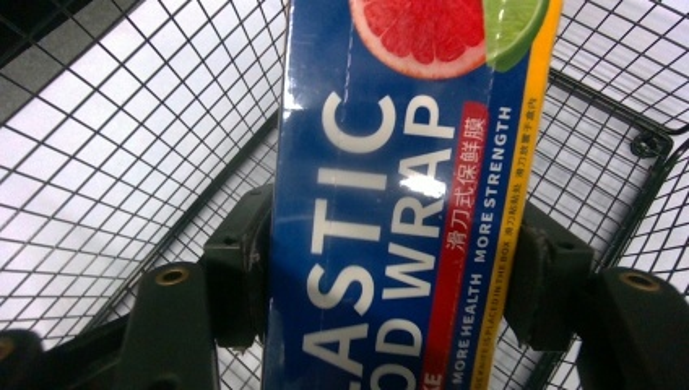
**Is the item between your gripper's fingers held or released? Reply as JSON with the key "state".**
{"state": "held"}

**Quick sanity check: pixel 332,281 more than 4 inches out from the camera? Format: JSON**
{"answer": false}

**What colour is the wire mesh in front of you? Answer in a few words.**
Black

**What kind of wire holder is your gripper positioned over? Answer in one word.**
Basket

